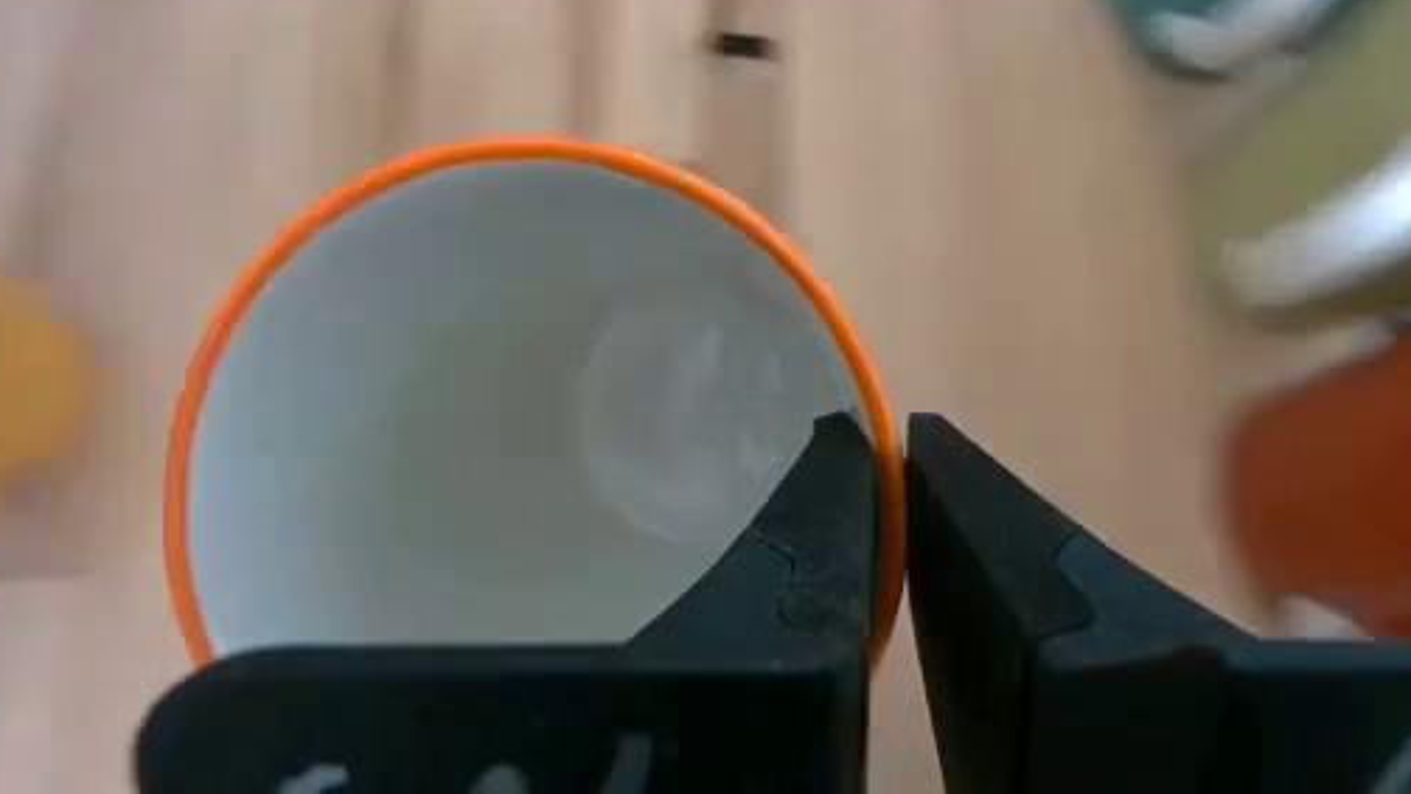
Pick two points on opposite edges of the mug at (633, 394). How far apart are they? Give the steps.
Real span ~ 8.2 cm
Edges: (181, 402), (882, 391)
Span in pixels = sqrt((882 - 181)**2 + (402 - 391)**2) = 701 px
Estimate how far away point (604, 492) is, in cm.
14.9
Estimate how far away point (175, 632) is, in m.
0.331
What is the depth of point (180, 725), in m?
0.035
